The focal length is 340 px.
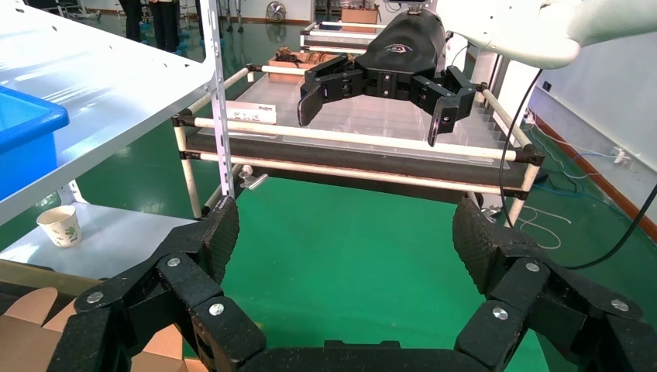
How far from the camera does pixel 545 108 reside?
3.317 m

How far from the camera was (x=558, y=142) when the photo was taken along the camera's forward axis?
3035 millimetres

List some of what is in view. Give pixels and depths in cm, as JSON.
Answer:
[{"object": "roller rack", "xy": [356, 148], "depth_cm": 107.5}]

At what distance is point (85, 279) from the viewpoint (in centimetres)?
47.0

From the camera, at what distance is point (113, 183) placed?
2.184 m

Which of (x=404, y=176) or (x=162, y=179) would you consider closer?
(x=404, y=176)

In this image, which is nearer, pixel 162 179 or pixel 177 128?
pixel 177 128

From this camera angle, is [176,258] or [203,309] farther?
[176,258]

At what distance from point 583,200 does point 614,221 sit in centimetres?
23.5

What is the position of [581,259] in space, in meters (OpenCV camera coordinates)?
(1.422, 0.390, 1.883)

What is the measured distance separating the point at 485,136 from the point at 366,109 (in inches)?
17.20

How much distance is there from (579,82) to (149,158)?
3536 millimetres

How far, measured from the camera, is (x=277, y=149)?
3.542ft

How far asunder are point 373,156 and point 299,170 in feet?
0.779

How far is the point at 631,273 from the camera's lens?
1.815 metres

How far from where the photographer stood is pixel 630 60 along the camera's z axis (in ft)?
7.708

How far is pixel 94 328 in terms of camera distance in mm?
82

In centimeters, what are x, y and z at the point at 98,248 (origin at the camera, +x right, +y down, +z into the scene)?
(-55.3, 14.0, 80.2)
